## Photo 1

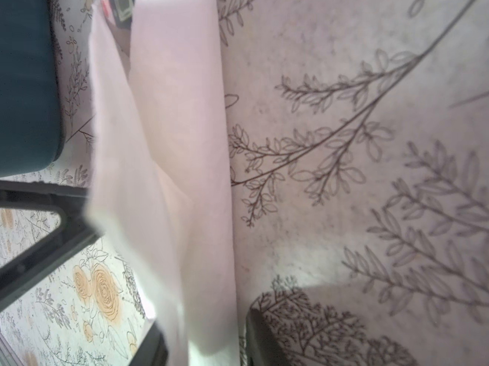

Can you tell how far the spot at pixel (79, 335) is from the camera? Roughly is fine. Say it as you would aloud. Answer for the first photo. twenty-one centimetres
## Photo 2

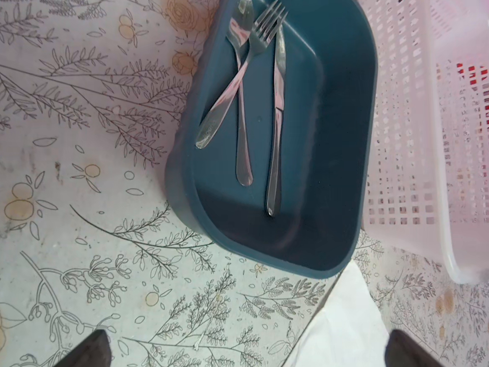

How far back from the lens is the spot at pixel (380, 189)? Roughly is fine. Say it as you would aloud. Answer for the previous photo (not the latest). seven centimetres
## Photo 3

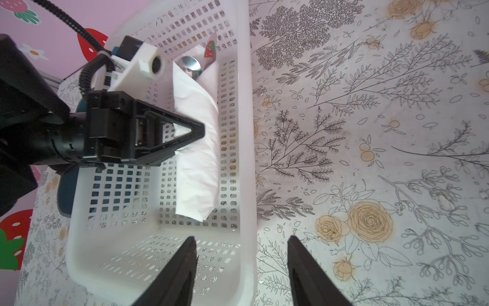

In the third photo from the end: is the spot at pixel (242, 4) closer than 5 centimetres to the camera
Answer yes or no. no
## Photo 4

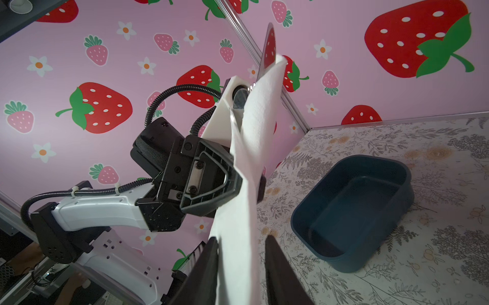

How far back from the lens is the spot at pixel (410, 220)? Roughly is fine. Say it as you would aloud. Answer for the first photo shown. seven centimetres
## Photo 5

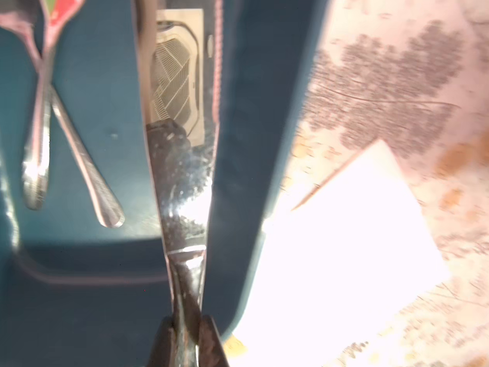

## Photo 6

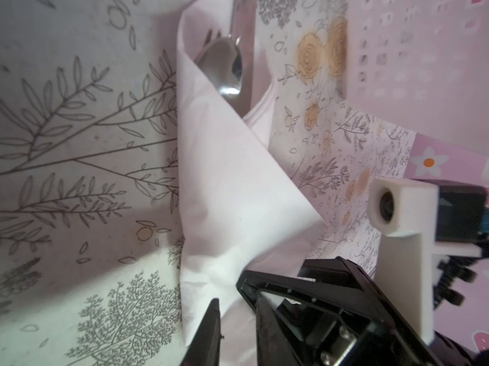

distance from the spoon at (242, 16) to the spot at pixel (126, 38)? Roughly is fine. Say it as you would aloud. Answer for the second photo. ten centimetres
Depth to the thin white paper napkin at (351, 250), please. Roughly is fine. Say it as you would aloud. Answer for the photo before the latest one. twenty-seven centimetres
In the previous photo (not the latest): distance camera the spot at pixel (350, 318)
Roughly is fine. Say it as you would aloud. thirty-one centimetres
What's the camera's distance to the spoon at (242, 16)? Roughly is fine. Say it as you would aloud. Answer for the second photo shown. twenty-five centimetres
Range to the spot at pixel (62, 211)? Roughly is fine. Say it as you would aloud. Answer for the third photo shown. thirty-two centimetres
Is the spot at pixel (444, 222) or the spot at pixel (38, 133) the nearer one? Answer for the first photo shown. the spot at pixel (444, 222)
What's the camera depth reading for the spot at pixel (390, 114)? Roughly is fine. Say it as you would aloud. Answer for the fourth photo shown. fifty-five centimetres
